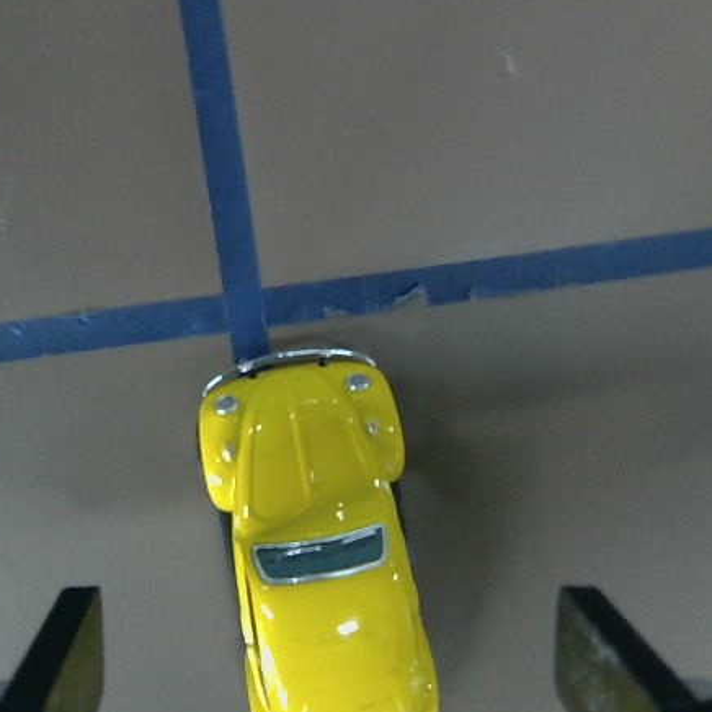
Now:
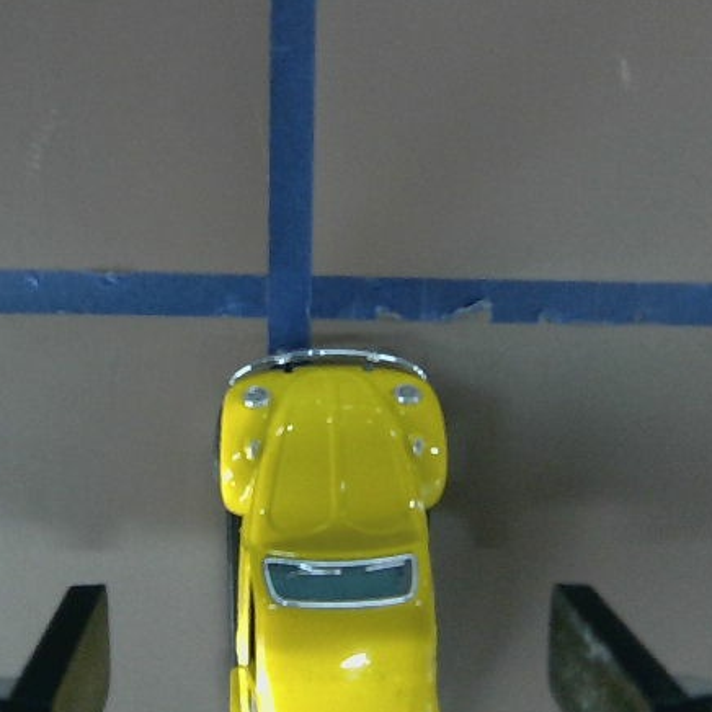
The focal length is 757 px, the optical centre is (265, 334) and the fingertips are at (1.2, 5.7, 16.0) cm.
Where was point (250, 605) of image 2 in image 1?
[247, 588]
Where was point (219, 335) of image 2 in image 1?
[188, 354]
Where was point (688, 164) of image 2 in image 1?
[581, 137]
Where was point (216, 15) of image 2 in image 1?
[141, 72]
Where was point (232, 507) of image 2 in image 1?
[220, 505]
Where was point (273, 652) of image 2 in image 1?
[271, 626]
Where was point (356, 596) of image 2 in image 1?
[336, 567]
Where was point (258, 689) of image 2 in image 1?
[263, 660]
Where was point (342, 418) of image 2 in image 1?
[303, 413]
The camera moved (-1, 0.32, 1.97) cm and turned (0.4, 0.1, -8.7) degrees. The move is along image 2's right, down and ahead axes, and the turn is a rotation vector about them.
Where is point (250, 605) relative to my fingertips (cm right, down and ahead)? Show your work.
Same point in image 1: (247, 588)
Lens distortion: small
With the camera's turn undone = (247, 588) rotated by (-0.4, -0.1, 8.7) degrees = (207, 588)
Disparity in x = 207 - 250 = -43 px
Pixels from centre = 207 - 265 = -58 px
Depth = (focal length * move right - pixels from centre * move ahead) / disparity = (757 * (-1) - (-58) * 1.97) / (-43) = (-757 - (-114.26)) / (-43) = -642.74 / (-43) = 14.9 cm
Right of the camera = (x - centre x) * depth / focal length = (250 - 265) * 14.9 / 757 = -0.3 cm
Down from the camera = (y - centre y) * depth / focal length = (605 - 334) * 14.9 / 757 = 5.3 cm
Offset = (right, down, depth) - fingertips = (-0.3, 5.3, 14.9) - (1.2, 5.7, 16.0) = (-1.5, -0.4, -1.1) cm
If I closed now, would that point be between the fingertips? yes
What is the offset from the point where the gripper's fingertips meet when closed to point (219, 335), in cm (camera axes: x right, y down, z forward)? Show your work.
Same point in image 1: (188, 354)
Lens distortion: small
With the camera's turn undone = (188, 354) rotated by (-0.4, -0.1, 8.7) degrees = (184, 347)
Disparity in x = 184 - 219 = -35 px
Pixels from centre = 184 - 265 = -81 px
Depth = (focal length * move right - pixels from centre * move ahead) / disparity = (757 * (-1) - (-81) * 1.97) / (-35) = (-757 - (-159.57)) / (-35) = -597.43 / (-35) = 17.1 cm
Right of the camera = (x - centre x) * depth / focal length = (219 - 265) * 17.1 / 757 = -1.0 cm
Down from the camera = (y - centre y) * depth / focal length = (335 - 334) * 17.1 / 757 = 0.0 cm
Offset = (right, down, depth) - fingertips = (-1.0, 0.0, 17.1) - (1.2, 5.7, 16.0) = (-2.2, -5.7, 1.1) cm
If I closed now, would that point be between the fingertips? no
